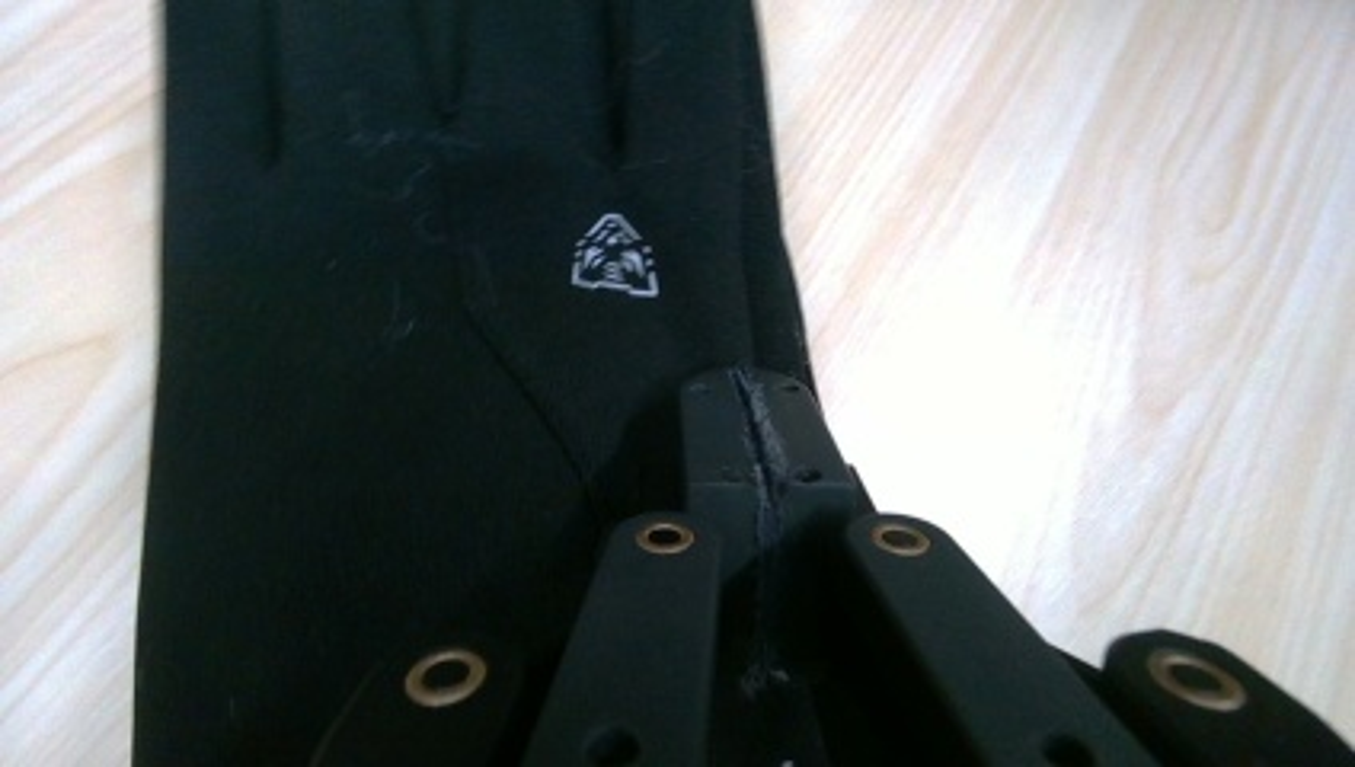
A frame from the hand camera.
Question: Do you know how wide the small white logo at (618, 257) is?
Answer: 12 millimeters.

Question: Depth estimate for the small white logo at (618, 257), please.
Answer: 116 millimeters.

